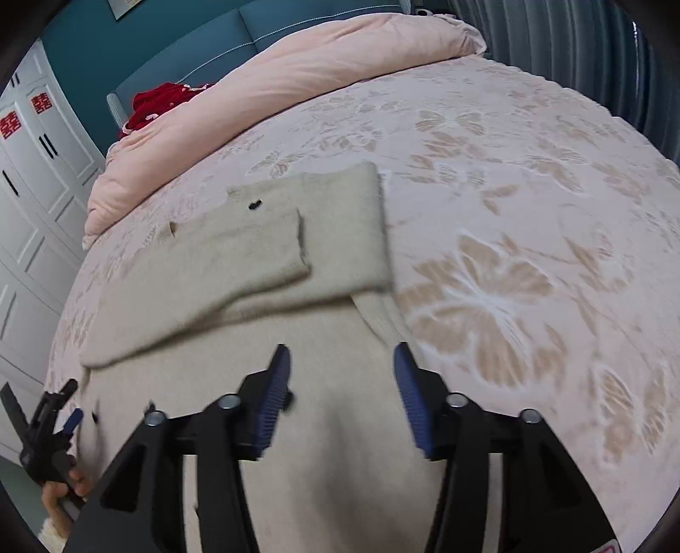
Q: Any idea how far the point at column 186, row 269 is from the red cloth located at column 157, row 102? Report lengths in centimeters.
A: Approximately 108.4 cm.
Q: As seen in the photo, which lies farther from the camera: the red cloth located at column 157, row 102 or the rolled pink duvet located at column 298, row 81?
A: The red cloth, by depth.
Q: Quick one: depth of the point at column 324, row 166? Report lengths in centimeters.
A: Estimated at 36.3 cm.
